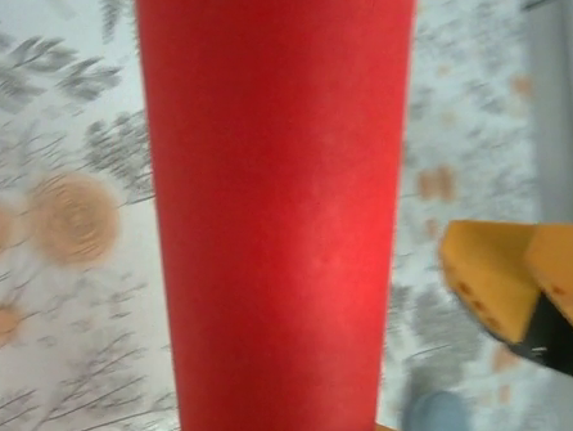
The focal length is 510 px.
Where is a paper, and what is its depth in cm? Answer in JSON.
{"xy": [276, 238], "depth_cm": 4.1}
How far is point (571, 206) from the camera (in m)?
0.690
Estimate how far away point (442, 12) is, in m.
0.498
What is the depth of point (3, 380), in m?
0.198
